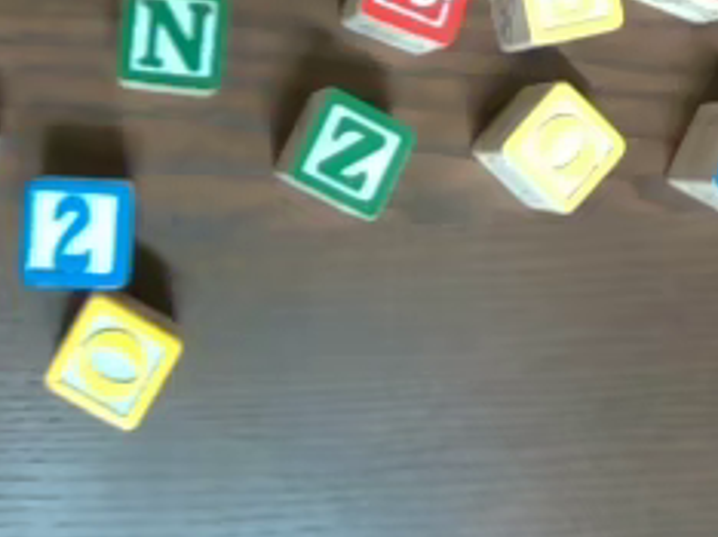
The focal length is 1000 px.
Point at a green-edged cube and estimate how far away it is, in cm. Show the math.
Pixel: (170, 13)
Opposite edges: (120, 33), (224, 41)
Size in the image = sqrt((224 - 120)^2 + (41 - 33)^2) = 104 px
True size ≈ 3.0 cm
Distance = focal length * true size / size in the image = 1000 * 3.0 / 104 = 28.8 cm
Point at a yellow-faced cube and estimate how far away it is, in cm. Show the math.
Pixel: (118, 357)
Opposite edges: (85, 410), (143, 309)
Size in the image = sqrt((143 - 85)^2 + (410 - 309)^2) = 116 px
True size ≈ 3.3 cm
Distance = focal length * true size / size in the image = 1000 * 3.3 / 116 = 28.4 cm
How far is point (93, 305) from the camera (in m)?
0.283
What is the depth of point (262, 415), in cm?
32.0
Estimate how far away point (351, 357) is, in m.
0.324
